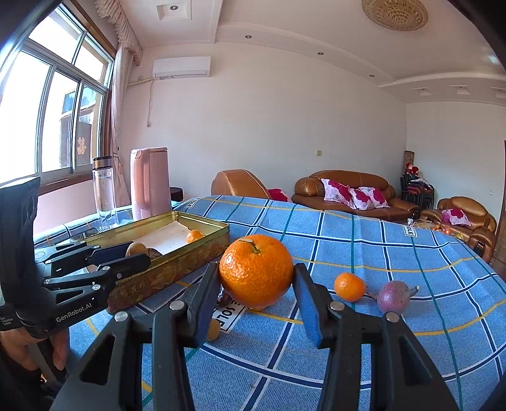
The width of the large orange at pixel column 256, row 273 is 4 cm.
Weighing the purple fruit at pixel column 393, row 297 against the large orange at pixel column 256, row 273 for camera distance, the nearer is the large orange.
From the large orange at pixel column 256, row 273 to the purple fruit at pixel column 393, row 297 it is 21 cm.
